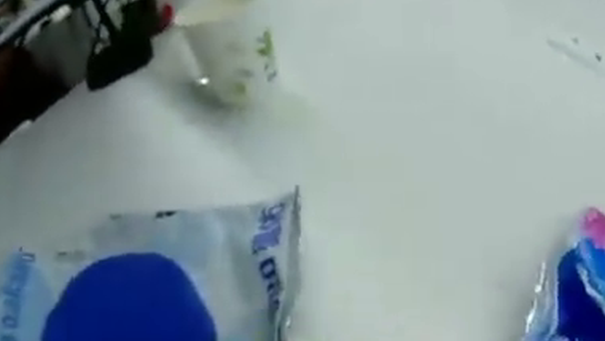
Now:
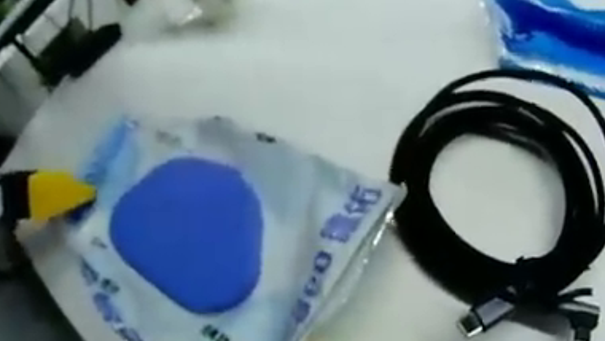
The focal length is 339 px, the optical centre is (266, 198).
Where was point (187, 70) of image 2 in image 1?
[161, 169]
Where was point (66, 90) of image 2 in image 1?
[79, 98]
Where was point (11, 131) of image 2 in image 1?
[64, 75]
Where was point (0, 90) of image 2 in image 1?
[65, 33]
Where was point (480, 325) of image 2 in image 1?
out of view
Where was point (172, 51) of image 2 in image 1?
[168, 124]
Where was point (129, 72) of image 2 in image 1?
[125, 124]
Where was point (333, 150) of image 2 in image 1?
out of view
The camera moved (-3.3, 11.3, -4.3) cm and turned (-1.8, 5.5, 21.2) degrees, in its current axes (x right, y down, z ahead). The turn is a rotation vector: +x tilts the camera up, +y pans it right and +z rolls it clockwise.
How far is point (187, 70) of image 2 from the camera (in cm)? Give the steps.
Match in image 1: (161, 169)
Lens distortion: too large to triangulate
Depth by eye ≈ 26.6 cm
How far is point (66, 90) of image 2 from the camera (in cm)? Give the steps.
Match in image 1: (79, 98)
Lens distortion: too large to triangulate
Depth by eye ≈ 39.4 cm
